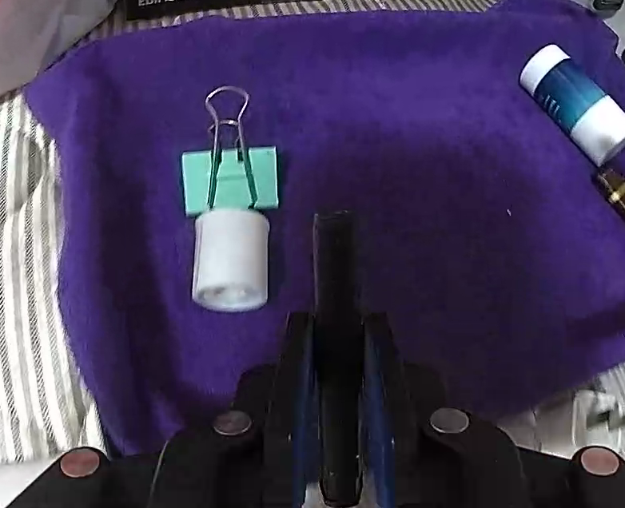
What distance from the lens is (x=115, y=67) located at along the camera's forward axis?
21.2cm

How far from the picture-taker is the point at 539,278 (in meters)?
0.219

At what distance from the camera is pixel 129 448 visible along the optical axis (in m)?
0.135

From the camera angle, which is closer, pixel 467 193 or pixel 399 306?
pixel 399 306

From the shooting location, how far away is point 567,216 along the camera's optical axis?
0.238 metres

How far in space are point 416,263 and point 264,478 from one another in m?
0.154

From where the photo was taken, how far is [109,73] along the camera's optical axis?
0.690 ft

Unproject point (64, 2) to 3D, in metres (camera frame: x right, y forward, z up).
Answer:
(-0.140, 0.219, 0.134)

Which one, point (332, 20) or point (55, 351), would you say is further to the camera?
point (332, 20)

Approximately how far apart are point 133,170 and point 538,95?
233mm

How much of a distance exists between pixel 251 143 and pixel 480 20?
16.0 cm

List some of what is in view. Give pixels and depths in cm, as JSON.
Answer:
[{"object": "green binder clip", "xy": [232, 165], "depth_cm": 20.5}, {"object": "purple cloth", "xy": [386, 144], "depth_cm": 24.3}, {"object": "blue-and-white bottle", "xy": [577, 106], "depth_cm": 24.4}, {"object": "slim black stick", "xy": [335, 284], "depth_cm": 12.2}, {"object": "white roll", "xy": [232, 259], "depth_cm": 17.7}]

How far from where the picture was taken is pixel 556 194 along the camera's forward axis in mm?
244

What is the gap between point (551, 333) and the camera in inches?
8.13

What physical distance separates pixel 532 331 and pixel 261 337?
0.395 feet

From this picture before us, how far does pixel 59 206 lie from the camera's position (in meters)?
0.210

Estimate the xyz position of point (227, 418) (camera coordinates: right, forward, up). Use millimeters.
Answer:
(-16, 85, -30)

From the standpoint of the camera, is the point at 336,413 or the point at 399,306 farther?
the point at 399,306
